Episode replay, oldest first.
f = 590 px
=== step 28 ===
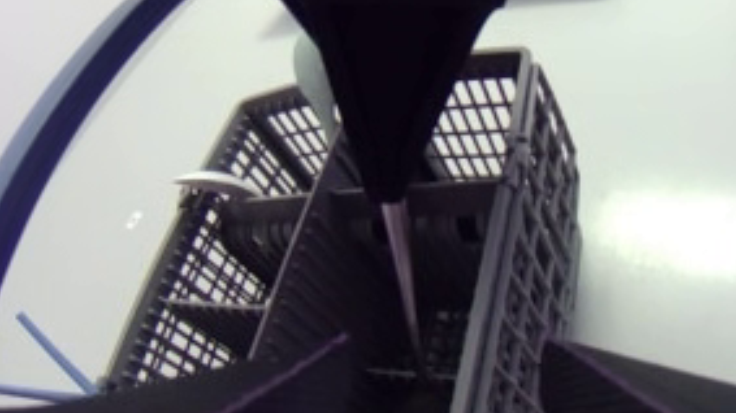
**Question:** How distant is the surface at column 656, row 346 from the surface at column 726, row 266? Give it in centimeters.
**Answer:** About 5.3 centimetres.

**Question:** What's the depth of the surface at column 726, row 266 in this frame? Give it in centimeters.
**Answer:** About 23.9 centimetres.

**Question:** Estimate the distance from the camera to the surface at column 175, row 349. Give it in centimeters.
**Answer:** About 24.2 centimetres.

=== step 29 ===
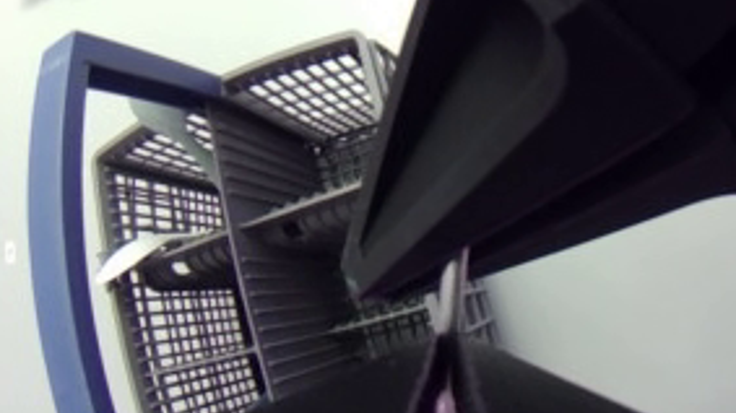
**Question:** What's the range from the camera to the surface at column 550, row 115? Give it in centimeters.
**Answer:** About 7.0 centimetres.

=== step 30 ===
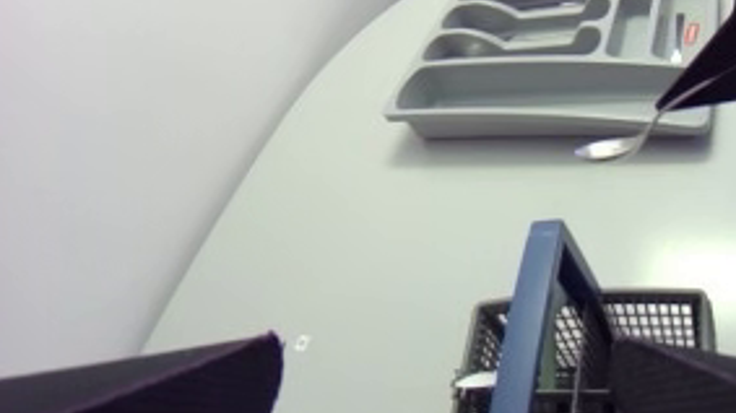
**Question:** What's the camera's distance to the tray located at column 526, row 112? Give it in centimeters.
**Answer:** About 56.6 centimetres.

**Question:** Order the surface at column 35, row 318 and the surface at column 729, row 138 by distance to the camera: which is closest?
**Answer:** The surface at column 729, row 138.

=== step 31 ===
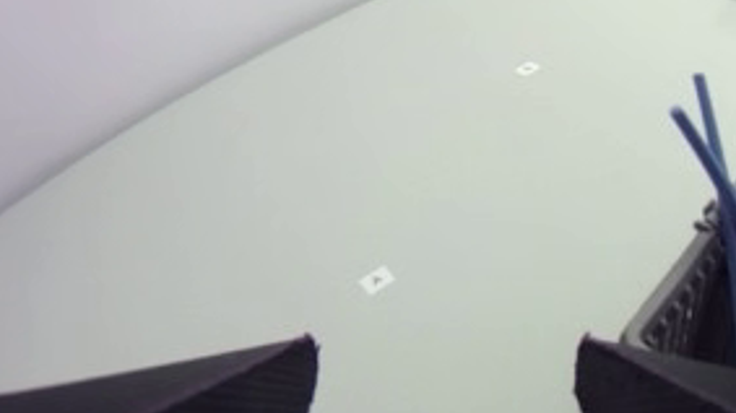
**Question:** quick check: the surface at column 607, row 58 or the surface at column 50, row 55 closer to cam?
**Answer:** The surface at column 607, row 58.

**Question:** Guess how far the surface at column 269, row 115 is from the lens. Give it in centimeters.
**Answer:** About 52.8 centimetres.

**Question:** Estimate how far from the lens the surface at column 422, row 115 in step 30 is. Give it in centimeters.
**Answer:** About 64.3 centimetres.

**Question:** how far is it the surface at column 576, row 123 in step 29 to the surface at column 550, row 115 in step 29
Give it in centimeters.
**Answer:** About 0.4 centimetres.

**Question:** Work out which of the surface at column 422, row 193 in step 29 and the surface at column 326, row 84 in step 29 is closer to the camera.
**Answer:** The surface at column 422, row 193 in step 29.

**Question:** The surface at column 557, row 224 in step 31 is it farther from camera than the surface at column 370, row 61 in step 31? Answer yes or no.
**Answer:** No.

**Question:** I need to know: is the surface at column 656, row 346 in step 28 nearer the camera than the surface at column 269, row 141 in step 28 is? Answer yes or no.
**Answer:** Yes.

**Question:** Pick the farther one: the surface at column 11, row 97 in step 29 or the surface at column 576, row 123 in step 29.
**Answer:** The surface at column 11, row 97 in step 29.

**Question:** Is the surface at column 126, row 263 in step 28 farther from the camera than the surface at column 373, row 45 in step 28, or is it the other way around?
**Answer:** The surface at column 126, row 263 in step 28.

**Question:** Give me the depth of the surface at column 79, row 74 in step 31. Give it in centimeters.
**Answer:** About 56.1 centimetres.

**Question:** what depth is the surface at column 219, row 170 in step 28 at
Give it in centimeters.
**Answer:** About 26.8 centimetres.

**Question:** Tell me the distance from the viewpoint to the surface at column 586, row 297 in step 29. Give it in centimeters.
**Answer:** About 29.4 centimetres.

